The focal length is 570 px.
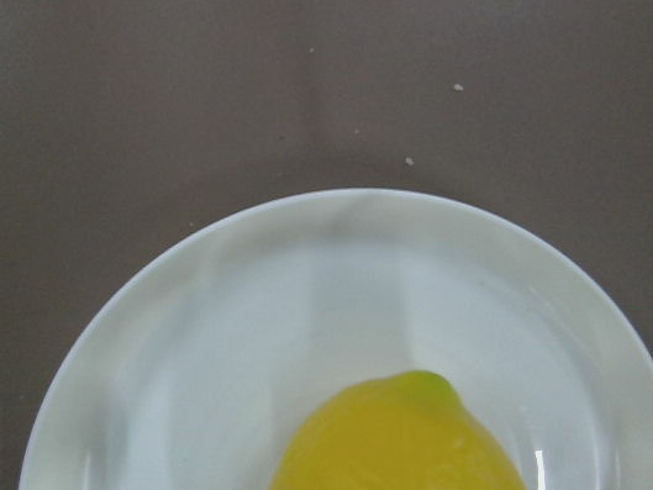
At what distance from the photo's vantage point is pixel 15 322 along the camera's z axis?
170mm

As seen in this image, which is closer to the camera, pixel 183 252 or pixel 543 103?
pixel 183 252

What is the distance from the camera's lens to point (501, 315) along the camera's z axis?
0.581ft

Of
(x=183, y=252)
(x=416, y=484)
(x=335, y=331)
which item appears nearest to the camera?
(x=416, y=484)

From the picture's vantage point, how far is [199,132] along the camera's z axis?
172mm

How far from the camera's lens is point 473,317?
0.582 feet

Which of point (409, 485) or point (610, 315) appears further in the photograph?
point (610, 315)

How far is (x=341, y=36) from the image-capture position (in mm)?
175

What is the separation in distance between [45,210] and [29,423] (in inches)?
2.54

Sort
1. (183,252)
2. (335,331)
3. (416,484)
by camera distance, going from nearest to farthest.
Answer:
1. (416,484)
2. (183,252)
3. (335,331)

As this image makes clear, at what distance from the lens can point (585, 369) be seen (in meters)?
0.177

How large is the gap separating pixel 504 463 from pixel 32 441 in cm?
11.9

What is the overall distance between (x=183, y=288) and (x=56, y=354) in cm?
4.6

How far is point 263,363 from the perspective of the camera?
0.569ft

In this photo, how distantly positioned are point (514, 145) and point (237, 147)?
86 mm

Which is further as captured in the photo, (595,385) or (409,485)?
(595,385)

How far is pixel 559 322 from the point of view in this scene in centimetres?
17.5

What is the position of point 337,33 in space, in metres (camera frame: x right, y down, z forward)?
(0.003, -0.065, 0.175)

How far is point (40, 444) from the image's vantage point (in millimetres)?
152

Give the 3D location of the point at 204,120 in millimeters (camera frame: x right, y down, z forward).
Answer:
(-37, -38, 172)

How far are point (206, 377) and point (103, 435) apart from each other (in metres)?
0.033

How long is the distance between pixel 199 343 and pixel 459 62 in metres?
0.117

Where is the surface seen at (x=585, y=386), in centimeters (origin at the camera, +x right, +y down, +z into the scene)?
(7.9, 4.3, 17.7)
